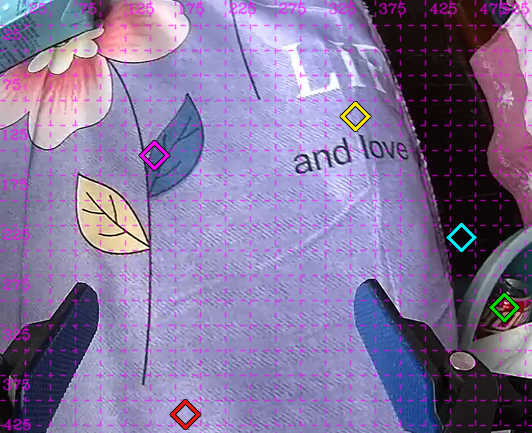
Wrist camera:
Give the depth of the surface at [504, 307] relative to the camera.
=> Estimated at 28.4 centimeters.
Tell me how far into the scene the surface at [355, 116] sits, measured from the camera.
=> Close to 18.7 centimeters.
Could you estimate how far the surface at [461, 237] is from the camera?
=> About 69.7 centimeters.
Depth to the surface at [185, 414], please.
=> About 14.8 centimeters.
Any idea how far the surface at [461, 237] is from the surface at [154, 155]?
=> They're about 69.7 centimeters apart.
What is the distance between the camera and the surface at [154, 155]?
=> Roughly 18.6 centimeters.
